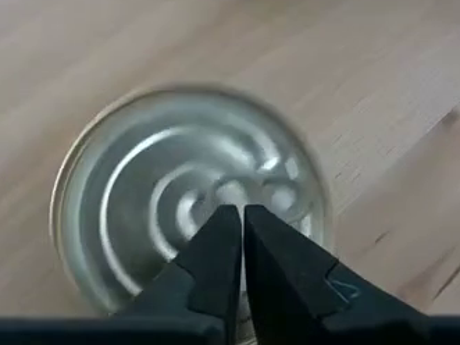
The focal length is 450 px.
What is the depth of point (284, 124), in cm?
14.4
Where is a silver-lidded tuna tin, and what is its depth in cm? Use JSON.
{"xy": [189, 149], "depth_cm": 14.0}
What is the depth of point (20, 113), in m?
0.185
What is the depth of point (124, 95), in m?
0.191
